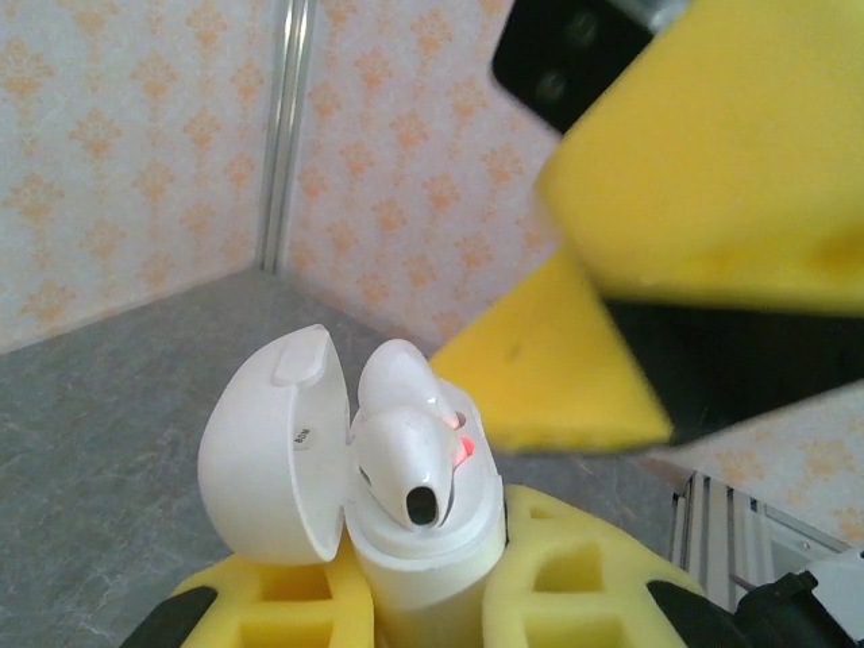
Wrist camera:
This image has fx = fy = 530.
Centring the lid horizontally in the photo means moving it to the right.
The white earbud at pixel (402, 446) is placed, relative to the lid, to the right in this shot.
